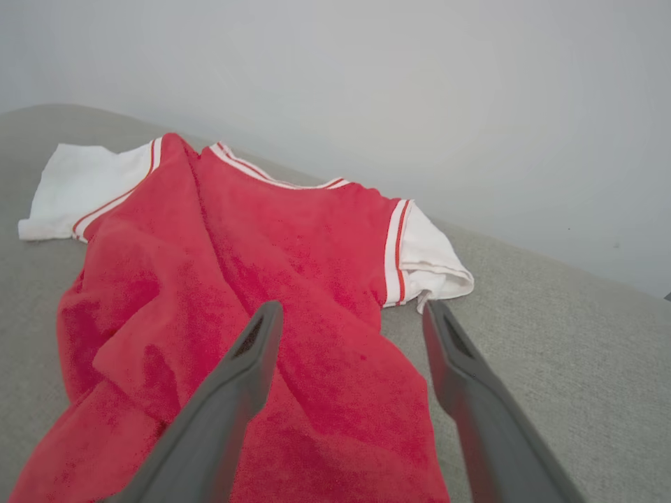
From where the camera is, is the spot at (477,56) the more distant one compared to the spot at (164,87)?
no
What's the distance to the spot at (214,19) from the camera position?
about 18.3 inches
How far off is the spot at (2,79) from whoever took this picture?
about 28.4 inches
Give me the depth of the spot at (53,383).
about 9.0 inches
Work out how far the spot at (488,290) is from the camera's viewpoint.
about 12.0 inches
